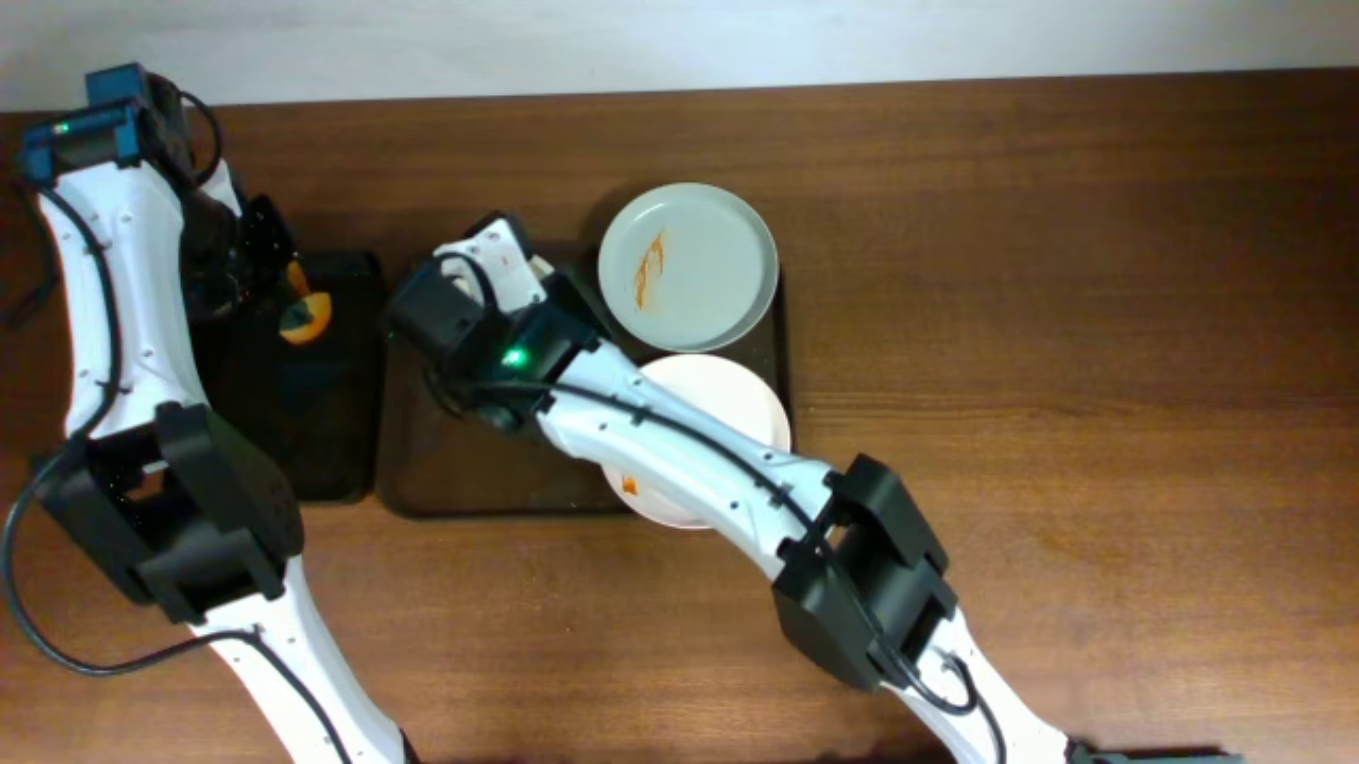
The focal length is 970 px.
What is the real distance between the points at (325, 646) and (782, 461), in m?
0.331
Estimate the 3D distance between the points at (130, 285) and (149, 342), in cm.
4.1
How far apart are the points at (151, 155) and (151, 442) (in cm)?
19.1
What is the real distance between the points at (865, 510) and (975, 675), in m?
0.135
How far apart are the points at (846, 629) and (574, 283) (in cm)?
35.0
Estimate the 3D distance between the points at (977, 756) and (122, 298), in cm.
59.1
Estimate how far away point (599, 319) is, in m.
0.750
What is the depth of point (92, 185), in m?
0.571
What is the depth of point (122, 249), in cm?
55.3
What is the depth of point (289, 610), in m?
0.582
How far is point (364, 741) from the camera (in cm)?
64.5
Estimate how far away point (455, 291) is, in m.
0.642
